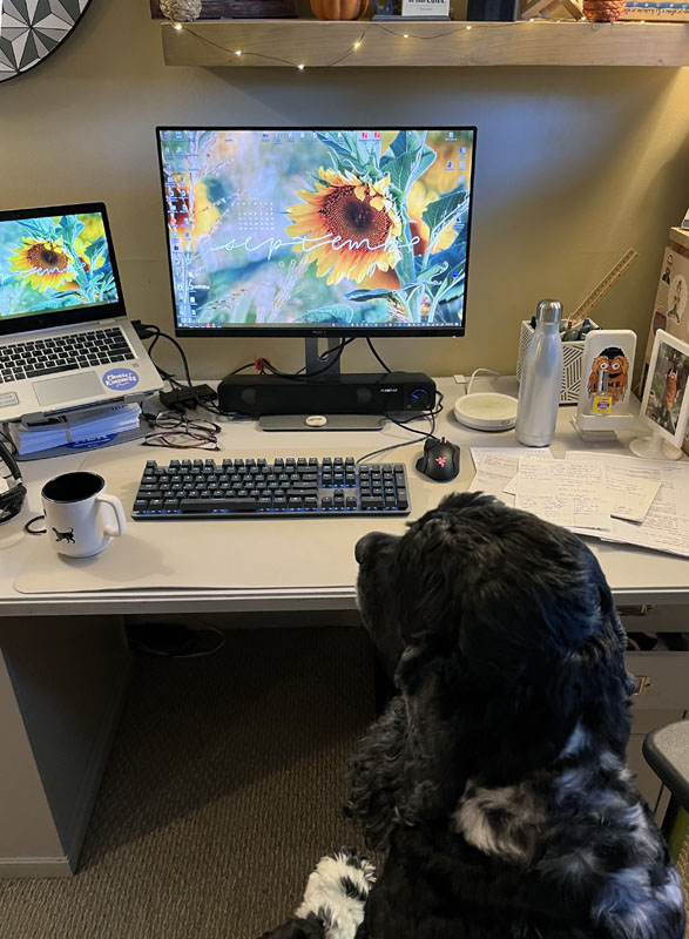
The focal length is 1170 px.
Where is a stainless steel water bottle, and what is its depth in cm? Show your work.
Location: (541, 379)
Endpoints: (533, 446), (551, 301)
Size in pixels = sqrt((551 - 533)**2 + (446 - 301)**2) = 146 px
Physical size ~ 24.9 cm
Depth = focal length * physical size / size in pixels = 1170 * 24.9 / 146 = 199.5 cm
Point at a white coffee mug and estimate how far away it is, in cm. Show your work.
Location: (81, 514)
Endpoints: (60, 475), (100, 552)
Size in pixels = sqrt((100 - 60)**2 + (552 - 475)**2) = 87 px
Physical size ~ 12.7 cm
Depth = focal length * physical size / size in pixels = 1170 * 12.7 / 87 = 170.8 cm
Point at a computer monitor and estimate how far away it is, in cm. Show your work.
Location: (317, 230)
Endpoints: (167, 225), (467, 232)
Size in pixels = sqrt((467 - 167)**2 + (232 - 225)**2) = 300 px
Physical size ~ 51.7 cm
Depth = focal length * physical size / size in pixels = 1170 * 51.7 / 300 = 201.6 cm
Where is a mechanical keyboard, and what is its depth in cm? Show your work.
Location: (270, 490)
Endpoints: (136, 494), (406, 485)
Size in pixels = sqrt((406 - 136)**2 + (494 - 485)**2) = 270 px
Physical size ~ 42.8 cm
Depth = focal length * physical size / size in pixels = 1170 * 42.8 / 270 = 185.5 cm
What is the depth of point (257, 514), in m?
1.820
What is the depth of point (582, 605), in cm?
134.9
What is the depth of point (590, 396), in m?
2.043
